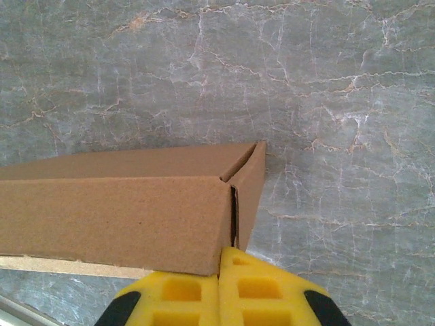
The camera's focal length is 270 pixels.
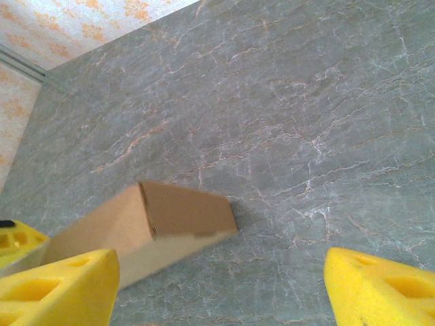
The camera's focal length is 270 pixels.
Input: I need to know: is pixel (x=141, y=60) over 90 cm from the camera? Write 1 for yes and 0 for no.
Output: 0
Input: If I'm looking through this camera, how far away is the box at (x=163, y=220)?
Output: 18.0 cm
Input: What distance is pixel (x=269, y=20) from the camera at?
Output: 36.8 cm
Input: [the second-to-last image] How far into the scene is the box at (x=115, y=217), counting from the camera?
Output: 9.0 cm
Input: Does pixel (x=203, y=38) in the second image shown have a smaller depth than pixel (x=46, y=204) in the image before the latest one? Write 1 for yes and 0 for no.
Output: 0
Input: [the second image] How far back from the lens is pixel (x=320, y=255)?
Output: 24.2 cm
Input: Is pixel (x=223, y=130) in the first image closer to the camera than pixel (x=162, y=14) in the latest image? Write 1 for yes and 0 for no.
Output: 1
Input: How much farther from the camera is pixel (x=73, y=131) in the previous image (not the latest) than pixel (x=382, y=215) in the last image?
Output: 5.0 cm
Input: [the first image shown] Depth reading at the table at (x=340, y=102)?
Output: 21.5 cm
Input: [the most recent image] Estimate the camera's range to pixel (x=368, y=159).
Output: 24.6 cm
